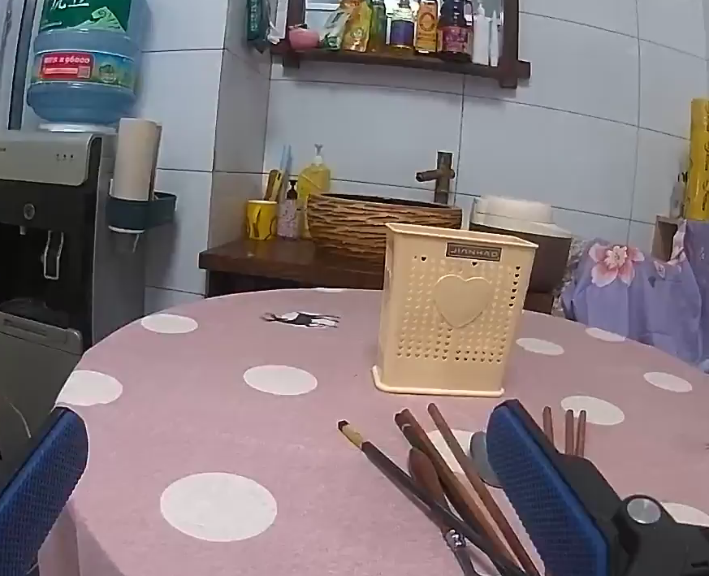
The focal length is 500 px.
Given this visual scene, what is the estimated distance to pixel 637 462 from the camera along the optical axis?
36.1 cm

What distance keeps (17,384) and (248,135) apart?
2.930 feet

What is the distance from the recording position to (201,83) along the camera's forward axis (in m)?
1.06

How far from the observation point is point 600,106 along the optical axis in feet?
4.44

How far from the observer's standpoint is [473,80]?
1.38m

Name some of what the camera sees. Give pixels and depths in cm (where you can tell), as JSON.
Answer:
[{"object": "cream perforated utensil holder", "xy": [454, 312], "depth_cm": 45.8}, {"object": "water dispenser", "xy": [58, 241]}, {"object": "round pink polka-dot table", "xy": [253, 452], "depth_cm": 34.0}]

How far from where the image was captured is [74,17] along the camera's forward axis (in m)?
0.81

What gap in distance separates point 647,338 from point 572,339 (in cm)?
37.9

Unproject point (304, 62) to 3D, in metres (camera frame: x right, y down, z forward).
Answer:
(-0.140, -0.687, 1.414)

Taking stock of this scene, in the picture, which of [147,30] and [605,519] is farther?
[147,30]

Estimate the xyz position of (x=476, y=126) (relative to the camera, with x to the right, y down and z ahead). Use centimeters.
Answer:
(37.4, -47.5, 140.9)

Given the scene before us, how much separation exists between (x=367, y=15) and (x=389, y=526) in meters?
1.36

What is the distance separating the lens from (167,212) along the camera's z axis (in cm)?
103.0

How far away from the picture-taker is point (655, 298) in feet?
3.16

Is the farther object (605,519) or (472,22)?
(472,22)

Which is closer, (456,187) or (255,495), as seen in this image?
(255,495)

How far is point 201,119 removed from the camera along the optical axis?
3.549ft

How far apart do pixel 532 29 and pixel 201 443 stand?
149.3cm
